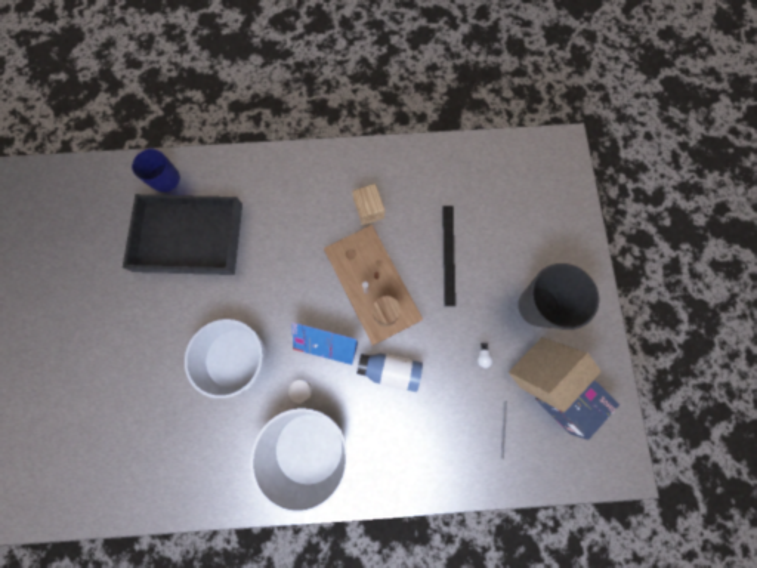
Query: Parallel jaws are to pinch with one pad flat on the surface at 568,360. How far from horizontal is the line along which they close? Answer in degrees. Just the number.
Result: 26
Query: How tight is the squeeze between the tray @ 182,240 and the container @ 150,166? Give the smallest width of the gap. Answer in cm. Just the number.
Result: 1.4
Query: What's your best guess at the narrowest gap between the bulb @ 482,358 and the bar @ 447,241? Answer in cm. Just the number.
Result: 6.3
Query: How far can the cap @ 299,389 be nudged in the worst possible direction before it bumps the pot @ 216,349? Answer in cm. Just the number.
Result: 4.4
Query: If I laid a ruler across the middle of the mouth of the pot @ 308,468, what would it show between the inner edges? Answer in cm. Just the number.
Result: 11.2
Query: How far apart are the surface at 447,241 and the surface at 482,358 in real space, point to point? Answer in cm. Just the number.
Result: 18.3
